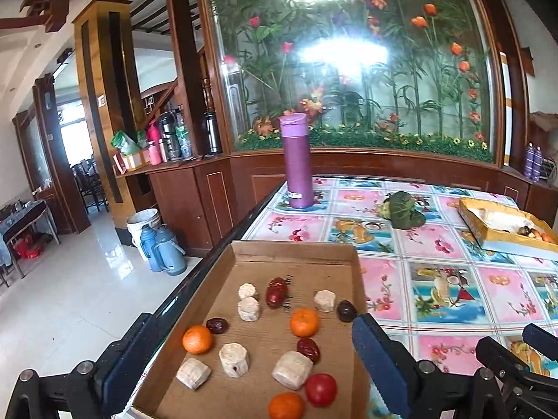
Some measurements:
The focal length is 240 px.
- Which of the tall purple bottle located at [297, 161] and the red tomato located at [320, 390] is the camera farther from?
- the tall purple bottle
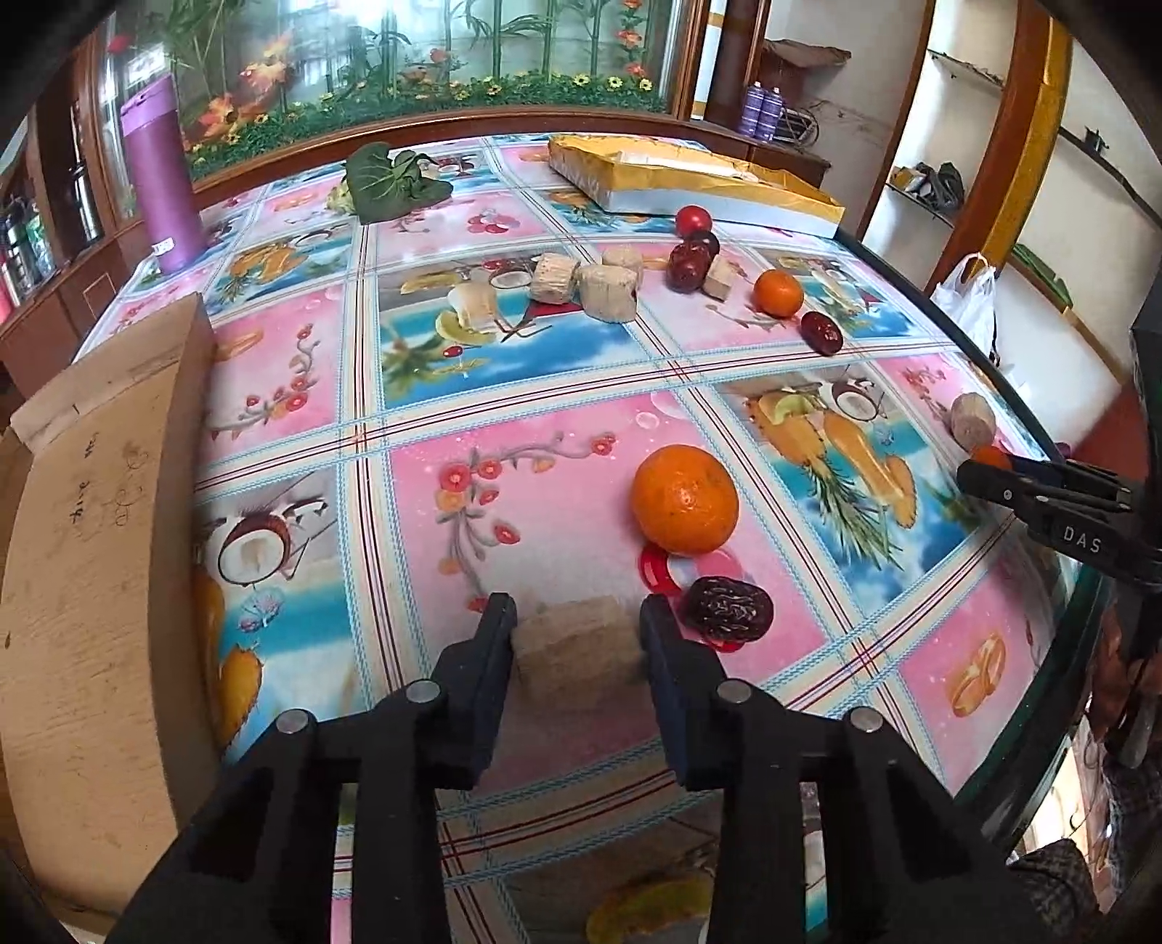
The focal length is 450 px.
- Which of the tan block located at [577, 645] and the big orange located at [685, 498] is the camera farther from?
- the big orange
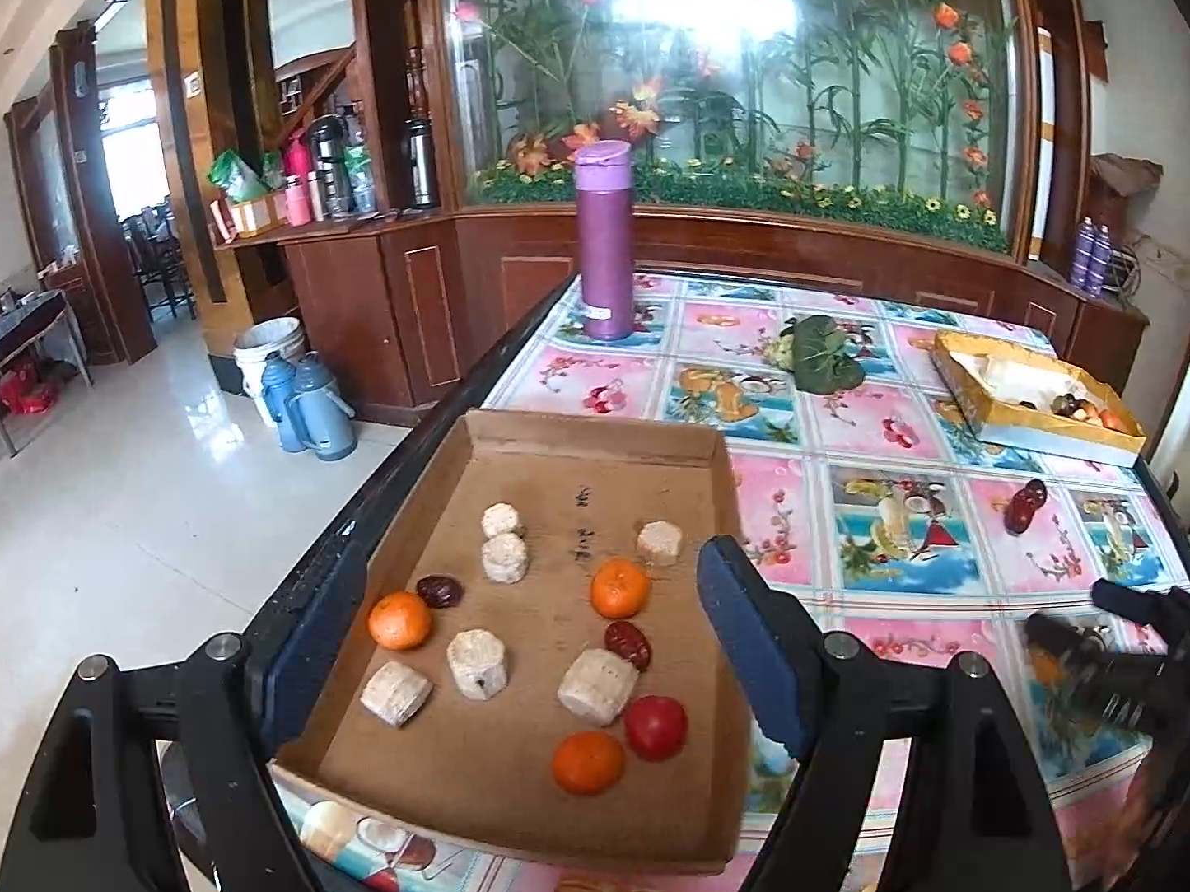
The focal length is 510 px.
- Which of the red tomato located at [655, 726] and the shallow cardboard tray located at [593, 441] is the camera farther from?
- the shallow cardboard tray
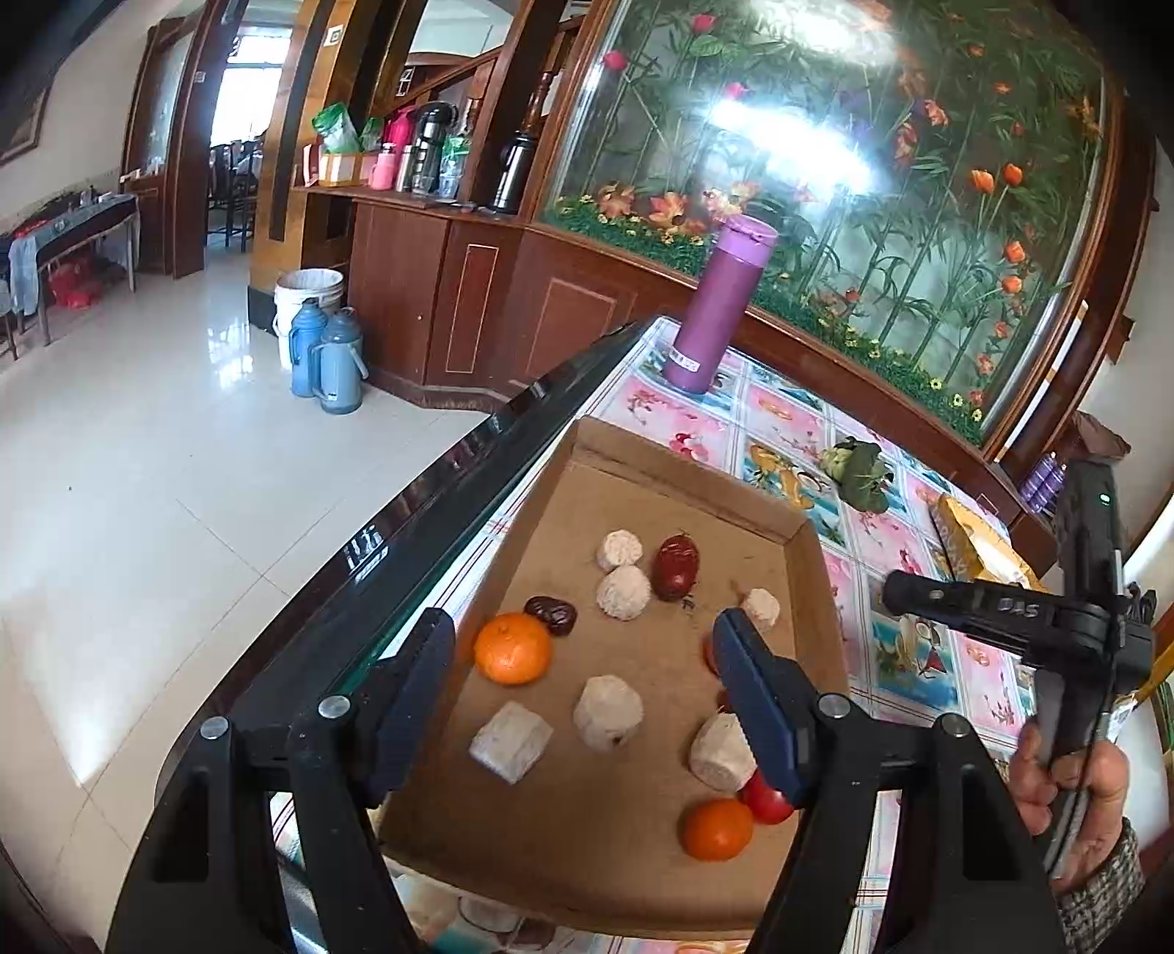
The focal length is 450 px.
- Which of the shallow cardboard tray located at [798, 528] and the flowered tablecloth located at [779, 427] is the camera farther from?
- the flowered tablecloth
